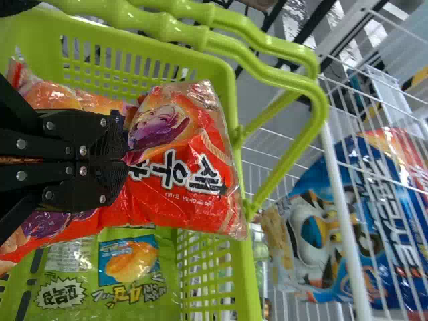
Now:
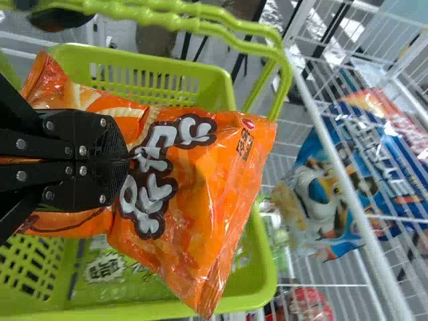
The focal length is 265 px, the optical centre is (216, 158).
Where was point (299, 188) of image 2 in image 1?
[292, 222]
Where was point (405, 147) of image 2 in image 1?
[422, 208]
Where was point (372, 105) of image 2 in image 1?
[394, 150]
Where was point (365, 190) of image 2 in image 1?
[368, 248]
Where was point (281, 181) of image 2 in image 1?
[274, 206]
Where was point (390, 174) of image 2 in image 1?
[399, 237]
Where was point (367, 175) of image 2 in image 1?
[373, 231]
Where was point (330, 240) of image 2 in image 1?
[315, 288]
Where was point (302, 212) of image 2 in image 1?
[291, 250]
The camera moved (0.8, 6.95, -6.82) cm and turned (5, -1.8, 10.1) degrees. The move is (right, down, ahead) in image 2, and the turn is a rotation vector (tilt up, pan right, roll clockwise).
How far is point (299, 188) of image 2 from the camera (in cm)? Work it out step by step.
Same point in image 1: (292, 222)
Lens distortion: small
Corrected for the turn = (292, 222) rotated by (-5, 1.8, -10.1) degrees = (315, 232)
Disparity in y = 232 - 188 = 44 px
Pixels from centre = 232 - 158 = 74 px
Depth = (focal length · move down - pixels from centre · move ahead) / disparity = (265 · 6.95 - 74 · (-6.82)) / 44 = (1841.75 - (-504.68)) / 44 = 2346.43 / 44 = 53.3 cm
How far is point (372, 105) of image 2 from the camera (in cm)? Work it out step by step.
Same point in image 1: (394, 150)
Lens distortion: small
Corrected for the turn = (394, 150) rotated by (-5, 1.8, -10.1) degrees = (403, 141)
Disparity in y = 141 - 105 = 36 px
Pixels from centre = 141 - 158 = -17 px
Depth = (focal length · move down - pixels from centre · move ahead) / disparity = (265 · 6.95 - (-17) · (-6.82)) / 36 = (1841.75 - 115.94) / 36 = 1725.81 / 36 = 47.9 cm
